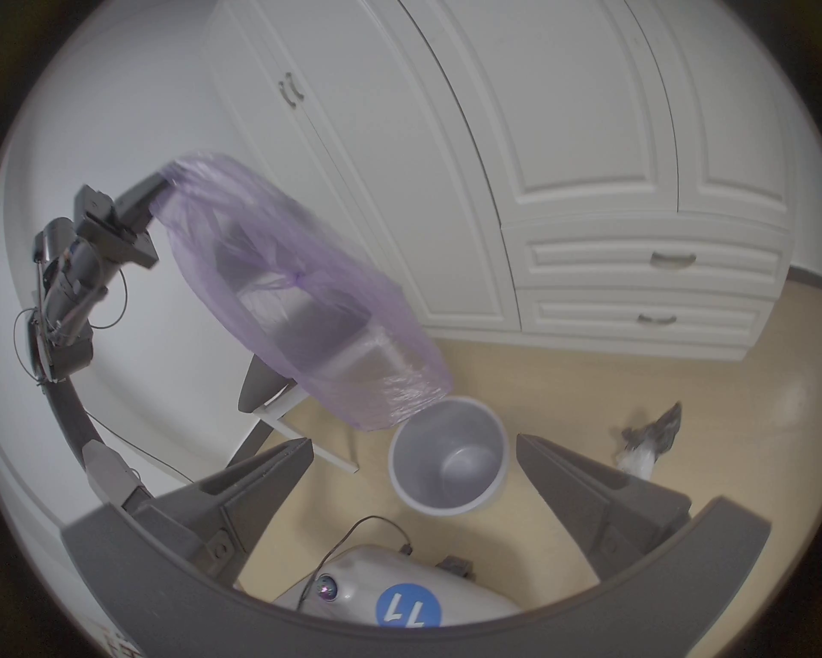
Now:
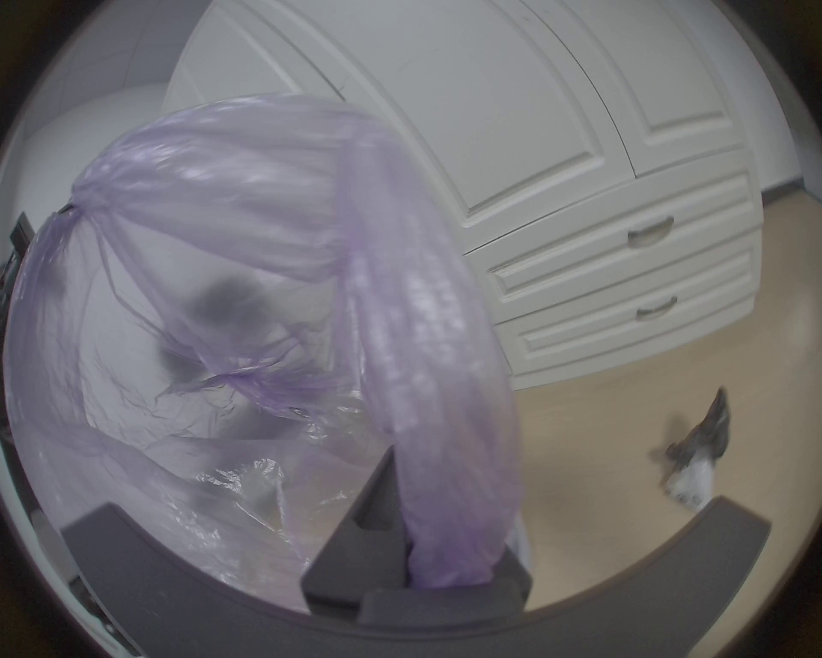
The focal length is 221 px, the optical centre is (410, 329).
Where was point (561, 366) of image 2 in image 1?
[562, 337]
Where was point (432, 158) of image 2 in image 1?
[505, 134]
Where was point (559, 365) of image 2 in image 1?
[561, 336]
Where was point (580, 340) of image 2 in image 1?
[584, 321]
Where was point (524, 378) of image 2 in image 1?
[529, 338]
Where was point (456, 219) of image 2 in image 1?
[512, 193]
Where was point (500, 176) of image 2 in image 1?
[561, 169]
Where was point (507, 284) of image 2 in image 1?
[538, 259]
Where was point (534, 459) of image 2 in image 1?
[520, 404]
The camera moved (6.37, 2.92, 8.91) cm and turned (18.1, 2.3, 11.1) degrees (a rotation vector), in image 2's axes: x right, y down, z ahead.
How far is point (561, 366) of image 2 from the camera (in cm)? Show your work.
Same point in image 1: (562, 337)
Lens distortion: too large to triangulate
Depth ~ 52.4 cm
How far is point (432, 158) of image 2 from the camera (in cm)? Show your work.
Same point in image 1: (505, 134)
Lens distortion: too large to triangulate
Depth ~ 34.8 cm
